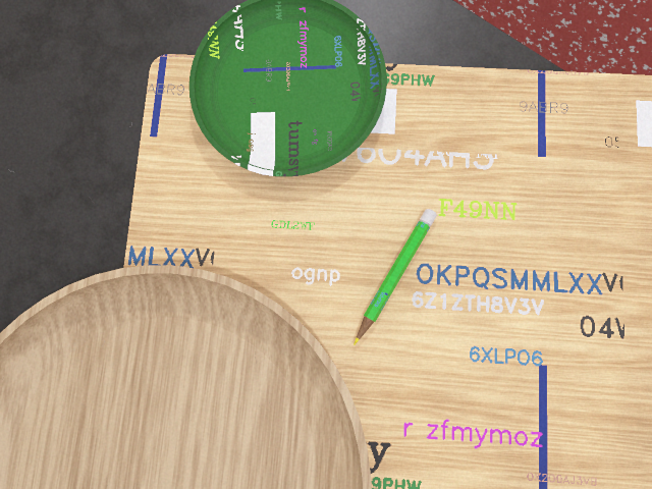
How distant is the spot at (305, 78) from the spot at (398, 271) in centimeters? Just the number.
14.5
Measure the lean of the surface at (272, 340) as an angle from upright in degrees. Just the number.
67
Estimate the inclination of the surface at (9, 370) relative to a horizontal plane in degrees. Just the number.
34
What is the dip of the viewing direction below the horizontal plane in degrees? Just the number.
81
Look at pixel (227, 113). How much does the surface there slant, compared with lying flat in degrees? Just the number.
1
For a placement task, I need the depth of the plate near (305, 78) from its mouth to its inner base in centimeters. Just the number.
1.1
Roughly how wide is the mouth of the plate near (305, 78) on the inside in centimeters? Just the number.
12.4
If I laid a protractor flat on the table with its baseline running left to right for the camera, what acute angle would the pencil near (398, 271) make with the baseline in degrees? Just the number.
59
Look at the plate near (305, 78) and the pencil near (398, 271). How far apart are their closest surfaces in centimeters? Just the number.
5.9
